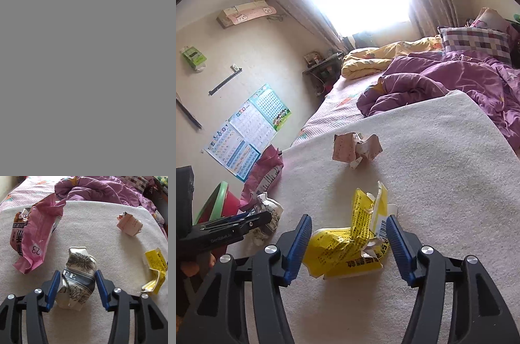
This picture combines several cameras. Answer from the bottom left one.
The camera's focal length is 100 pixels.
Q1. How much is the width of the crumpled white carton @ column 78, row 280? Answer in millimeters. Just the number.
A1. 41

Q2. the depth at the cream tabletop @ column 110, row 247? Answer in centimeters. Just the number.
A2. 18.3

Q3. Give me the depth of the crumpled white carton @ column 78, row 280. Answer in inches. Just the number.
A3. 4.0

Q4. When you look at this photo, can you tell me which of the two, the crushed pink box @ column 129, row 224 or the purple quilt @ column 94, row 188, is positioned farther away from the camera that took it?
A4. purple quilt

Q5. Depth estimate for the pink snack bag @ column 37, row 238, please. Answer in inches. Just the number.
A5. 4.7

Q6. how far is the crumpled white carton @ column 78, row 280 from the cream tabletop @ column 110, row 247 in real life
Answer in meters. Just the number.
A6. 0.109

